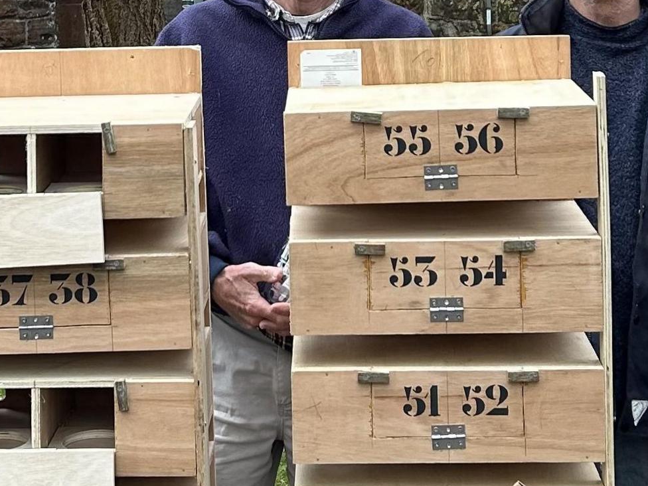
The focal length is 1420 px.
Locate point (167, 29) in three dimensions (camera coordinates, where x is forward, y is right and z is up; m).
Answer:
(3.37, -0.37, 0.51)

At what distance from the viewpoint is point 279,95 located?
324 centimetres

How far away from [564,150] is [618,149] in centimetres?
72

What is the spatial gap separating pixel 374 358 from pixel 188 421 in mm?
371

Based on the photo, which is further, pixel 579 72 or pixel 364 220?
pixel 579 72

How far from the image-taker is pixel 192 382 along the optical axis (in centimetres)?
249

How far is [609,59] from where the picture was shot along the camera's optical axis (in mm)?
3250

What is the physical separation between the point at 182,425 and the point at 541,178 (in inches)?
30.1

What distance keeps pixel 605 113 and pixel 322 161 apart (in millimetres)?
569

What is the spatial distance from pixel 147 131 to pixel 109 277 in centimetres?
26

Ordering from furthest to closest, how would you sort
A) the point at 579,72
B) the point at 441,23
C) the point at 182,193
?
the point at 441,23, the point at 579,72, the point at 182,193

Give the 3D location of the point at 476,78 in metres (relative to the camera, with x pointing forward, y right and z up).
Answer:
(2.88, 0.30, 0.33)

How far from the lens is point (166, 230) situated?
265 centimetres

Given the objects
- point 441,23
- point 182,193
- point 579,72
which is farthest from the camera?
point 441,23

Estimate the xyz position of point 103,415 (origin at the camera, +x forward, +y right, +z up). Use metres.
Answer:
(2.82, -0.44, -0.35)

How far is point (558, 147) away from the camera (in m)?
2.52

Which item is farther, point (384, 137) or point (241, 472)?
point (241, 472)

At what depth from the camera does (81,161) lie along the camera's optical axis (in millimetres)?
2954

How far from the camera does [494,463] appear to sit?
268cm

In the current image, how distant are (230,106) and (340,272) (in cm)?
82

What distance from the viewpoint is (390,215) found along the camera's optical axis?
2754 mm

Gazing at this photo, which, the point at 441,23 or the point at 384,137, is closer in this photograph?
the point at 384,137

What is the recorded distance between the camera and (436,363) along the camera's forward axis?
102 inches
